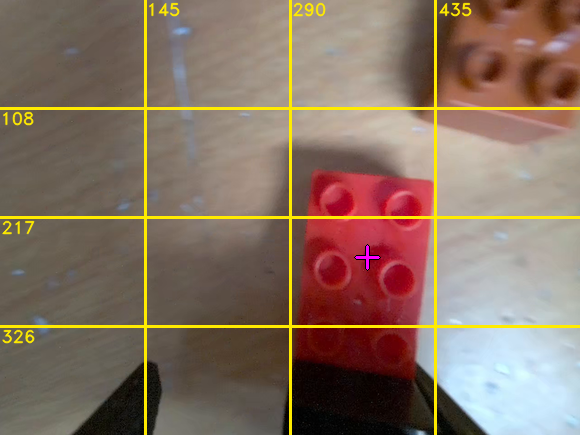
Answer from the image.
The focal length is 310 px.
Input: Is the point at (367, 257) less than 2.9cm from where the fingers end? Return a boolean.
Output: False
